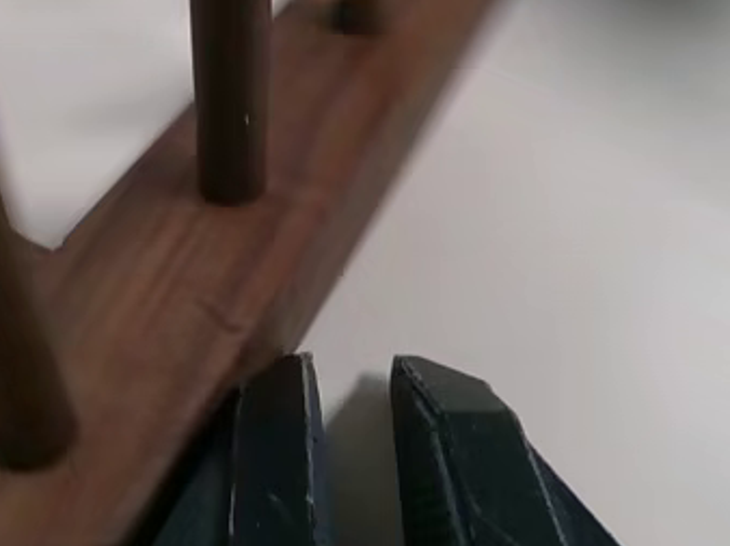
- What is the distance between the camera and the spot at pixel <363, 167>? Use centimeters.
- Around 10.8 centimeters
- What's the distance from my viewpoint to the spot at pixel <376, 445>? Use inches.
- Around 4.0 inches
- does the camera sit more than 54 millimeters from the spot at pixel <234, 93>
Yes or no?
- Yes
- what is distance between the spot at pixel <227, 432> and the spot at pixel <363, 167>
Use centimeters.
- Around 4.3 centimeters
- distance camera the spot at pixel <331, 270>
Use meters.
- Around 0.113 meters
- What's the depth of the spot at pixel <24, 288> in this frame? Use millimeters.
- Around 65 millimeters
